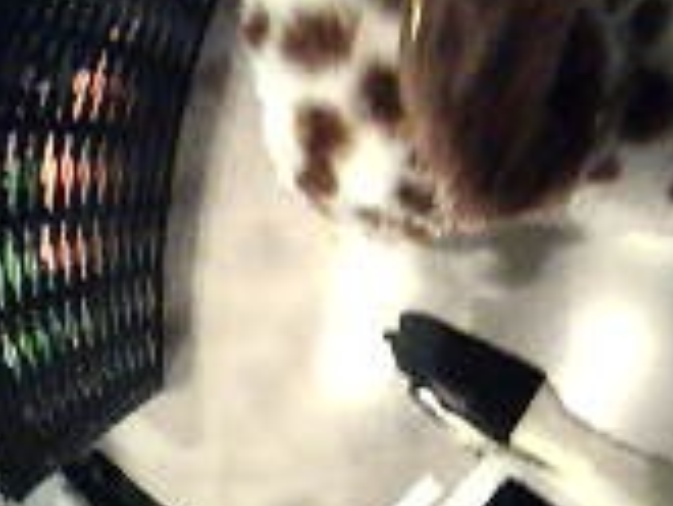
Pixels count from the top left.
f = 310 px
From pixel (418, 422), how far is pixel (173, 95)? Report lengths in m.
0.216 m
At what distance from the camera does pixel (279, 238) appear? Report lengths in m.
0.148 m
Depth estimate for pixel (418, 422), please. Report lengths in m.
0.128 m
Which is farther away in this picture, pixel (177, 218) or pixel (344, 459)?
pixel (177, 218)
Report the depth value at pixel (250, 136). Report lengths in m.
0.150 m
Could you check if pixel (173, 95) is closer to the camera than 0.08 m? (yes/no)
no
